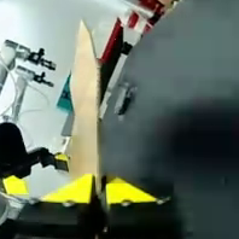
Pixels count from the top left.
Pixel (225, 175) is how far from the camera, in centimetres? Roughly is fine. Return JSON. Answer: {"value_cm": 22}
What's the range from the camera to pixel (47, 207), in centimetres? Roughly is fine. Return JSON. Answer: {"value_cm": 9}
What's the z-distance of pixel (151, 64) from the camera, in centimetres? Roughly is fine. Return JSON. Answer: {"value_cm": 56}
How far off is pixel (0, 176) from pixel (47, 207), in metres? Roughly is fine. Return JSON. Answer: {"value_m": 0.37}
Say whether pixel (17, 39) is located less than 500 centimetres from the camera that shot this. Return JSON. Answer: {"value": true}
